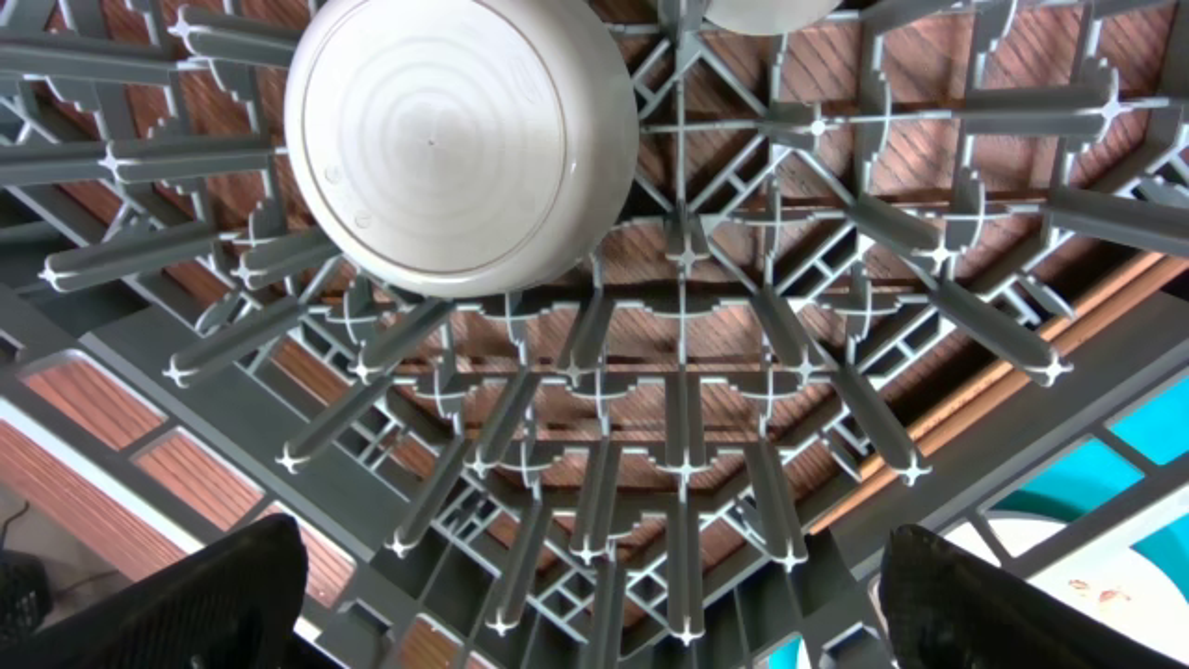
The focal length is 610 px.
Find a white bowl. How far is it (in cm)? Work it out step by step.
Location: (465, 129)
Opposite edges: (288, 148), (636, 148)
Span in the image = 636 − 288 = 348 px
Actual span ≈ 10.9 cm
Distance from the camera = focal length × actual span / span in the image = 610 × 10.9 / 348 = 19.1 cm
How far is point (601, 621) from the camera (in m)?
0.298
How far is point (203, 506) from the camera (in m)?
0.356
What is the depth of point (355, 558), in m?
0.278
